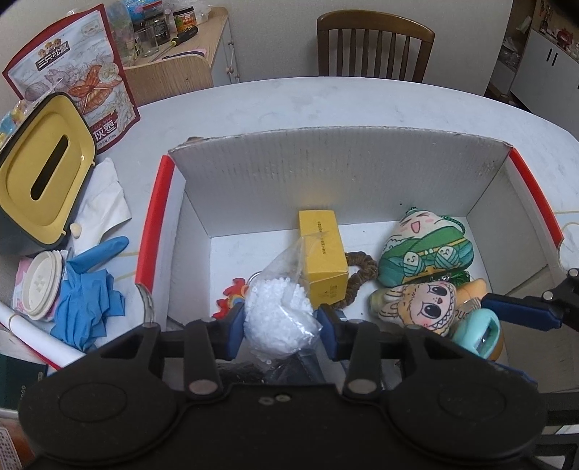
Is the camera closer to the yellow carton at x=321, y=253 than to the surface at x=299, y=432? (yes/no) no
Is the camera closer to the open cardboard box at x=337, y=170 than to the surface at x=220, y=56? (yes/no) yes
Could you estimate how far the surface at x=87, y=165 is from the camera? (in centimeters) 28.8 centimeters.
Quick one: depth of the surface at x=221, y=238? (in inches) Estimated at 9.7 inches.
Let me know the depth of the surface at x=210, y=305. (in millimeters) It's about 218 millimeters away.
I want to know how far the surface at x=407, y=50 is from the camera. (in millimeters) Its depth is about 737 millimeters.
